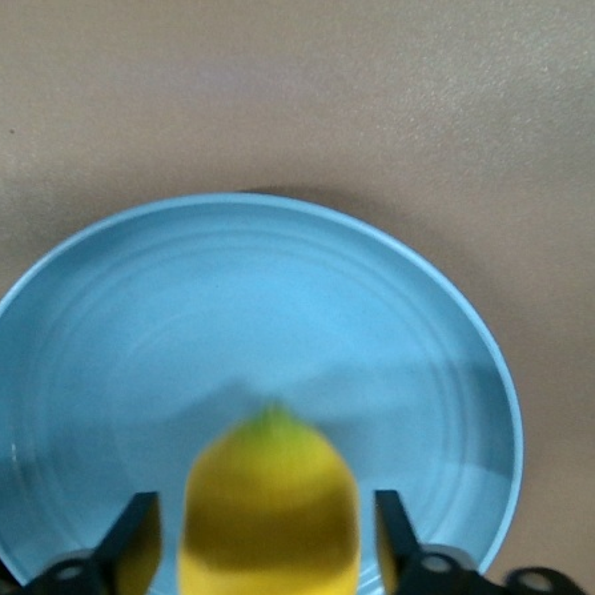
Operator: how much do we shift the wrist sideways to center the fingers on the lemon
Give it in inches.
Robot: Right: 0.1 inches
